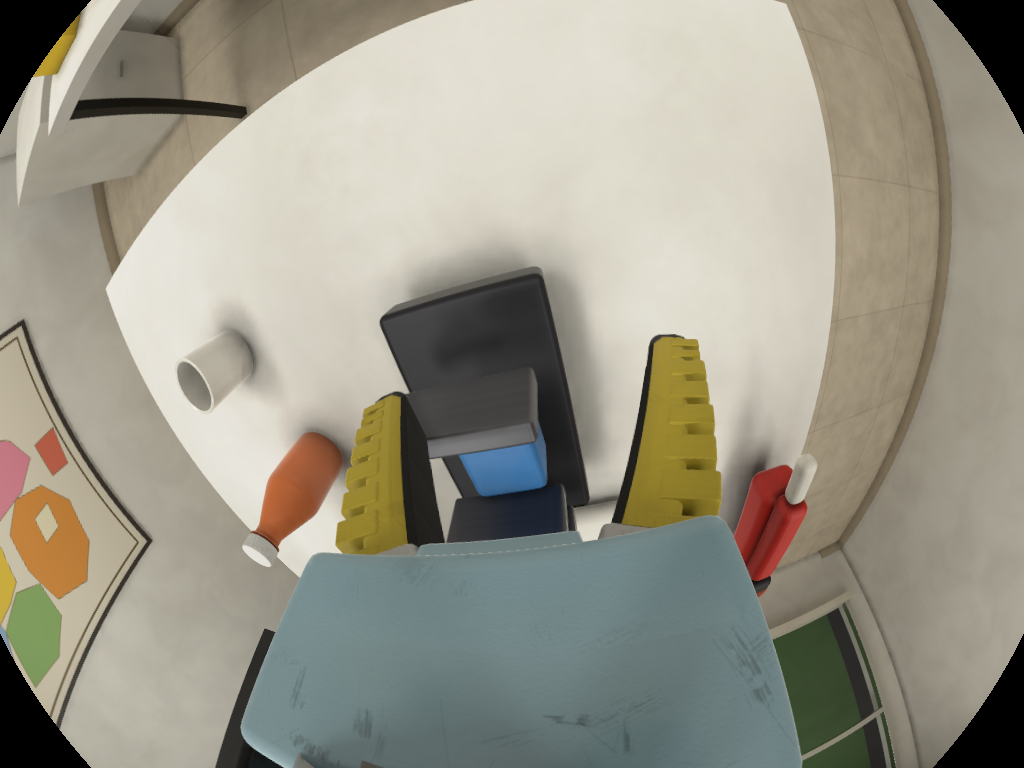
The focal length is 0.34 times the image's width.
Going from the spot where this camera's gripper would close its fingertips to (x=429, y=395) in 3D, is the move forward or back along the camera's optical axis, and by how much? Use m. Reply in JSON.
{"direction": "forward", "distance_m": 0.058}

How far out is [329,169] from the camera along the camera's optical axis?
21.4cm

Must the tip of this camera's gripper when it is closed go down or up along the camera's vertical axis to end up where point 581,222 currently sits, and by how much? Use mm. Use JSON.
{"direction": "up", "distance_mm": 125}

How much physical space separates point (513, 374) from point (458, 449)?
56 millimetres

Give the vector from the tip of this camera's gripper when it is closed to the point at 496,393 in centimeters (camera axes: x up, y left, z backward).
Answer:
(0.0, 1.5, -3.9)

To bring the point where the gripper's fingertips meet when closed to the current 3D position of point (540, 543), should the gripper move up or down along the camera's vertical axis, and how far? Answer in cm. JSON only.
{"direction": "down", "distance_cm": 2.3}

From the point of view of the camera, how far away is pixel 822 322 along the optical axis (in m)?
0.250

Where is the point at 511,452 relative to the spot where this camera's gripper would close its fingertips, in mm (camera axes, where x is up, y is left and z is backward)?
(-39, 7, -75)

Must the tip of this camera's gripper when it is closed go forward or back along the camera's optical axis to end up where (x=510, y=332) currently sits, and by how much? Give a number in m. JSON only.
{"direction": "forward", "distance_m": 0.085}

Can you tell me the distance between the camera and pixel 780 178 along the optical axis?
19.1 cm

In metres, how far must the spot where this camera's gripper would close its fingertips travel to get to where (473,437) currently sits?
0.036

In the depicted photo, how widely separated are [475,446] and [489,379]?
49mm

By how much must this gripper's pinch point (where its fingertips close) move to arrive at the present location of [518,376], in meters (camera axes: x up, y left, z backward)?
(0.009, 0.003, -0.049)

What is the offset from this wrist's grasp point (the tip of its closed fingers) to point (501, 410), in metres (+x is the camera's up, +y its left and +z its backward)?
(-0.008, 0.012, -0.024)

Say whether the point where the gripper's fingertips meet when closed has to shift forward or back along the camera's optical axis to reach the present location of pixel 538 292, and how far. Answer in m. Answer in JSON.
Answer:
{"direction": "forward", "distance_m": 0.071}

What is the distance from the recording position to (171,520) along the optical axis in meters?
1.127

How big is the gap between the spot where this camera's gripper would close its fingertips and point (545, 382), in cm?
10.5

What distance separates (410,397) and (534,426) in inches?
3.46

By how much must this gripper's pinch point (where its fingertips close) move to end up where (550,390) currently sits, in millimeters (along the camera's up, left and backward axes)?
(0, -21, -106)

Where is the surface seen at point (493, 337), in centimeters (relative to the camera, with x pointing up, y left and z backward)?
(3.1, 1.2, -22.8)
